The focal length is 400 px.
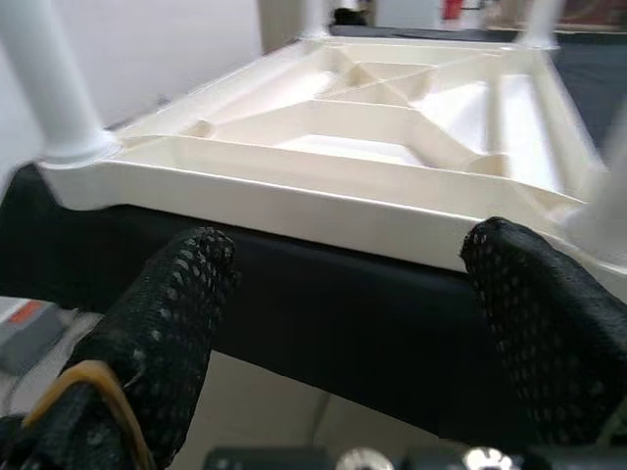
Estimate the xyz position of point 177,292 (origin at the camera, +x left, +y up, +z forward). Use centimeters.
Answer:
(2.4, -1.2, 7.1)

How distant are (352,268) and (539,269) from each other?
14.6 cm

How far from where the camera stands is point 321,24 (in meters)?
0.601

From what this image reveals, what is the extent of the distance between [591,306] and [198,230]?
79 millimetres

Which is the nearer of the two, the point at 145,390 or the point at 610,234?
the point at 145,390

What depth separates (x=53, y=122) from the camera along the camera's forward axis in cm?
26.9

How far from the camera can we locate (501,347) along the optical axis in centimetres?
8.3

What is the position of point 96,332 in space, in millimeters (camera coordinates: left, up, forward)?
(33, -16, 61)

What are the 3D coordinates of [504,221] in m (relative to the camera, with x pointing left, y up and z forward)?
(-0.044, 0.001, 0.090)

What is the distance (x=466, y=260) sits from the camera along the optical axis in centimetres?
10.1

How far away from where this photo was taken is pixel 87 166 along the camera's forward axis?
279mm

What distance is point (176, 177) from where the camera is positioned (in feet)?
0.821

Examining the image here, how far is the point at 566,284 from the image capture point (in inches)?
2.64

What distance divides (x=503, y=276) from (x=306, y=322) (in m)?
0.168

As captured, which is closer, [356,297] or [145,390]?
[145,390]

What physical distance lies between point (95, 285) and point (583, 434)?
349 mm

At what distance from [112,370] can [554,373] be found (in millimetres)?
70

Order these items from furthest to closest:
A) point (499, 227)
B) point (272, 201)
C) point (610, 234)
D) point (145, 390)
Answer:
point (272, 201)
point (610, 234)
point (499, 227)
point (145, 390)

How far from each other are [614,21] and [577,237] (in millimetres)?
943

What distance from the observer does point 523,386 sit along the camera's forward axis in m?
0.074

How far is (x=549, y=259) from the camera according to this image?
0.073m

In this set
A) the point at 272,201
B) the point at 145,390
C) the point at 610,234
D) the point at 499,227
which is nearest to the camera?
the point at 145,390

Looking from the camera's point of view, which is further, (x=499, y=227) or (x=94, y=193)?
(x=94, y=193)
